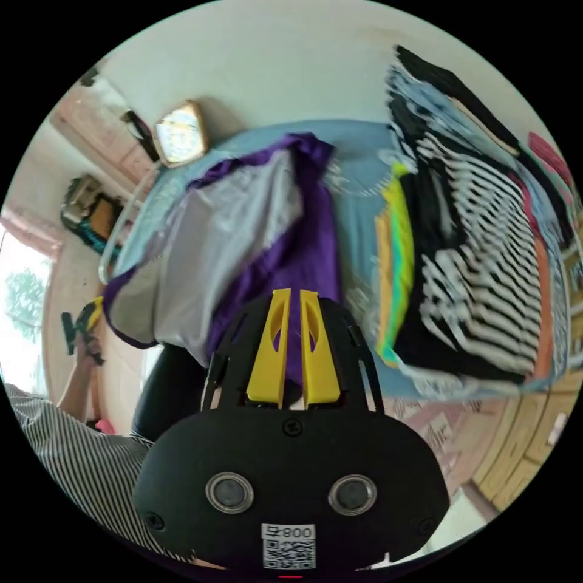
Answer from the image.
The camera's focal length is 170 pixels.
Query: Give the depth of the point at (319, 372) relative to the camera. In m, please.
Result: ~0.068 metres
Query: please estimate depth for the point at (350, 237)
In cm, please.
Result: ~34.9 centimetres
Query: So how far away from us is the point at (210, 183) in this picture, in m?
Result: ~0.541 metres
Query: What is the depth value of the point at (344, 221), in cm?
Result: ~36.4 centimetres
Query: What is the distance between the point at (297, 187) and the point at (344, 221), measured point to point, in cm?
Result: ~15.5 centimetres
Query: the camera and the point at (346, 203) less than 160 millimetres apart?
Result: no
